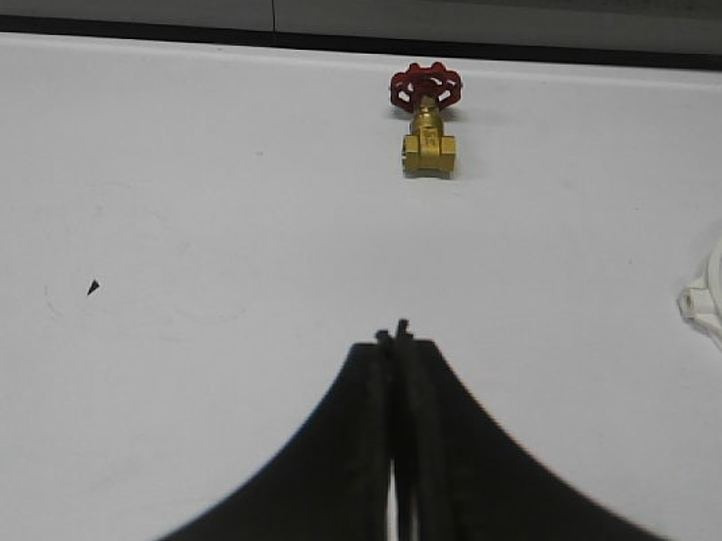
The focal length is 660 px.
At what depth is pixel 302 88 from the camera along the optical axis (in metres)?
0.495

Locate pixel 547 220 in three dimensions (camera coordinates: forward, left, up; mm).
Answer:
(431, -123, 33)

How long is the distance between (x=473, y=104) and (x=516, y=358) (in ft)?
0.702

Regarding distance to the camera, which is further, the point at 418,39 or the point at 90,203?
the point at 418,39

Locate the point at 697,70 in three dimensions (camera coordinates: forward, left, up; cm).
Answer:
(53.9, -28.2, 16.8)

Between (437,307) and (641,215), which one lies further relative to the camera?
(641,215)

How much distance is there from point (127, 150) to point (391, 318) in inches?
8.47

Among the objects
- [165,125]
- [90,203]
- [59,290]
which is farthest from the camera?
[165,125]

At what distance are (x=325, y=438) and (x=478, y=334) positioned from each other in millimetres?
301

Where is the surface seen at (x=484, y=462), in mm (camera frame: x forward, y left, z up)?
(80, -15, -23)

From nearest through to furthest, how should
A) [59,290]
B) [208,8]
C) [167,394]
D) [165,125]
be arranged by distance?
[167,394] → [59,290] → [165,125] → [208,8]

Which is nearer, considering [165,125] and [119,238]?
[119,238]

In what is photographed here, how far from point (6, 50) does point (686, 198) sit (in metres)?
0.505

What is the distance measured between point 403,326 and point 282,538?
1.046ft

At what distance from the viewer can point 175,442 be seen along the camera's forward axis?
1.109ft

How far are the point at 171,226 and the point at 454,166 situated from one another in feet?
0.614

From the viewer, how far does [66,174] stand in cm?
43.3

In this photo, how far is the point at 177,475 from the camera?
12.94 inches

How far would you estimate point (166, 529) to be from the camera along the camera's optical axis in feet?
1.035

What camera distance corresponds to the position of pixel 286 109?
48.0 centimetres

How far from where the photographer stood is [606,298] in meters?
0.398

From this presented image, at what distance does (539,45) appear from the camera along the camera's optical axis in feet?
1.727

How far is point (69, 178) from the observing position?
1.418ft
